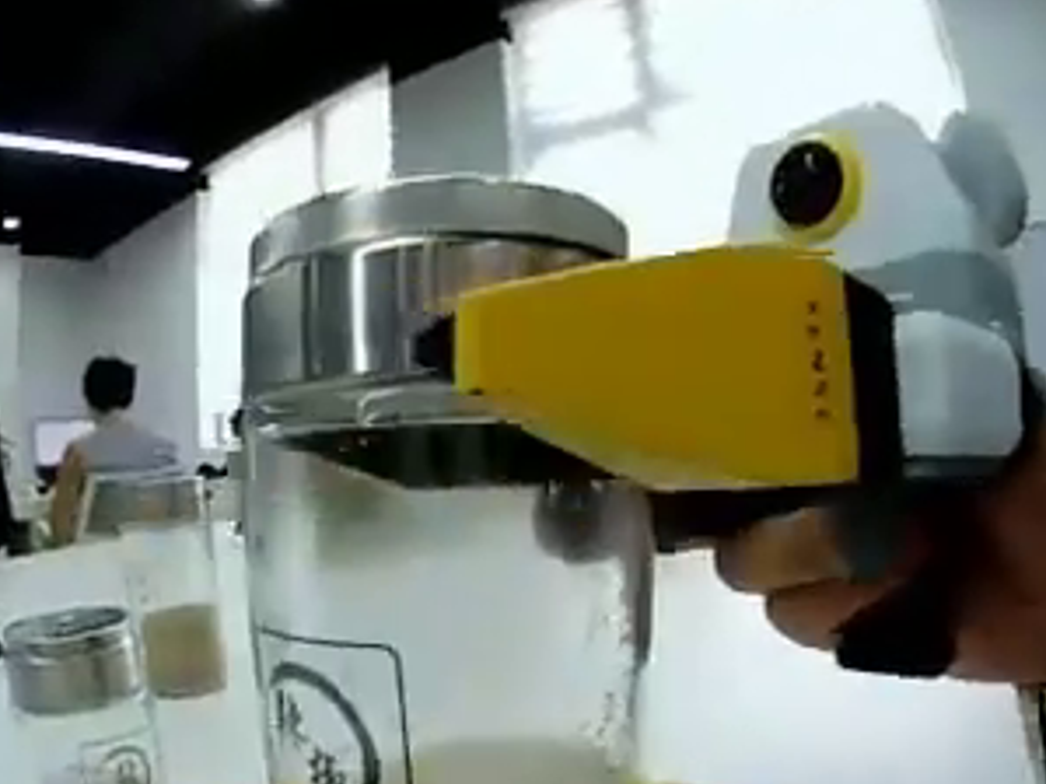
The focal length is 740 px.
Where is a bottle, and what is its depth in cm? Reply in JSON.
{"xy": [446, 575], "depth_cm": 7.8}
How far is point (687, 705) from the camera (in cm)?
32.5
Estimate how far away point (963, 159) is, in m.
0.14
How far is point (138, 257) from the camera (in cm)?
454.9
